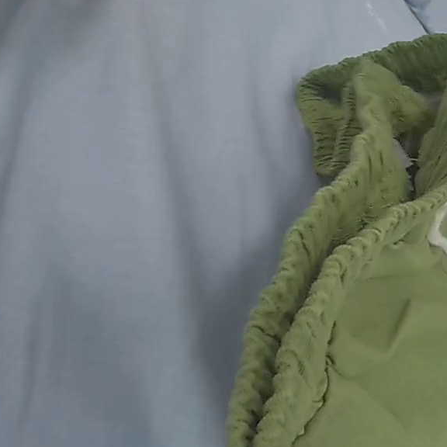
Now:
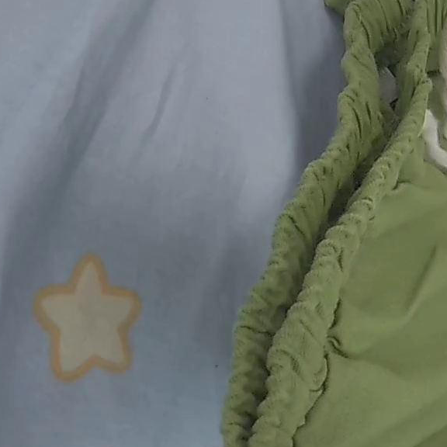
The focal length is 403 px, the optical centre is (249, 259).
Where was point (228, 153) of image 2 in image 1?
[128, 397]
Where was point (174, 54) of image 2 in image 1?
[36, 295]
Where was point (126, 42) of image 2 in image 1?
out of view
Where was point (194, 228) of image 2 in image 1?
out of view
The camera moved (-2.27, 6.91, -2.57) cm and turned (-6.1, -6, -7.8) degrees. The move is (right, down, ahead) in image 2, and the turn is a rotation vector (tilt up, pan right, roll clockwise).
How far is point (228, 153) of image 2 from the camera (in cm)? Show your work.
In image 1: (128, 397)
Lens distortion: too large to triangulate
Estimated depth ≈ 15.8 cm
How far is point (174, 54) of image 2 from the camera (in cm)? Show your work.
In image 1: (36, 295)
Lens distortion: too large to triangulate
Estimated depth ≈ 14.3 cm
